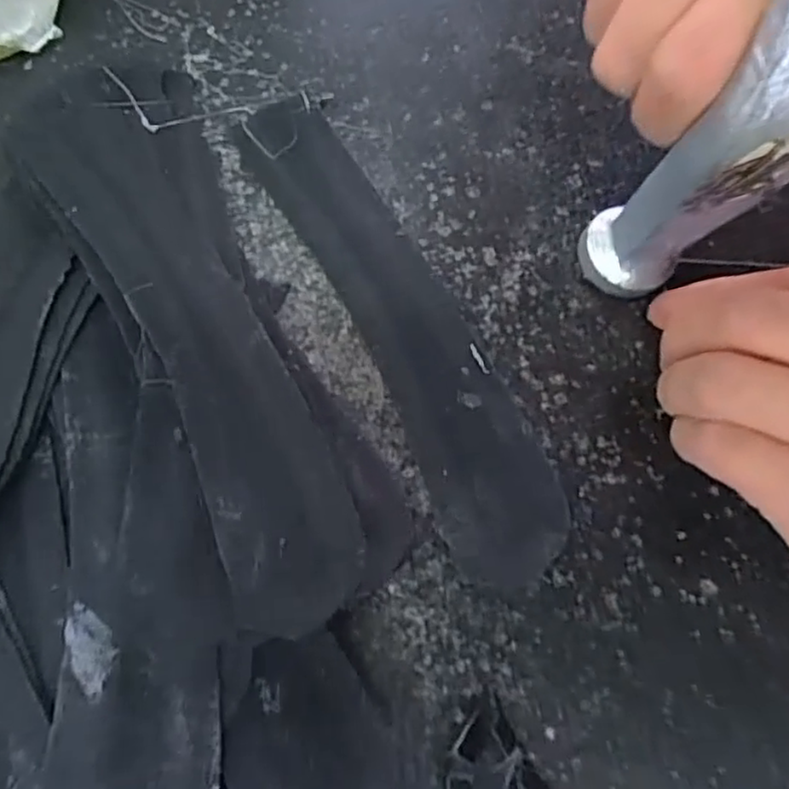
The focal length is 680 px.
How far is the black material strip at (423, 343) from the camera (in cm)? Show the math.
Edges: (280, 100), (536, 580)
Actual span ≈ 17.2 cm
Span in pixels = sqrt((536 - 280)^2 + (580 - 100)^2) = 544 px
Distance = focal length * actual span / span in pixels = 680 * 17.2 / 544 = 21.5 cm
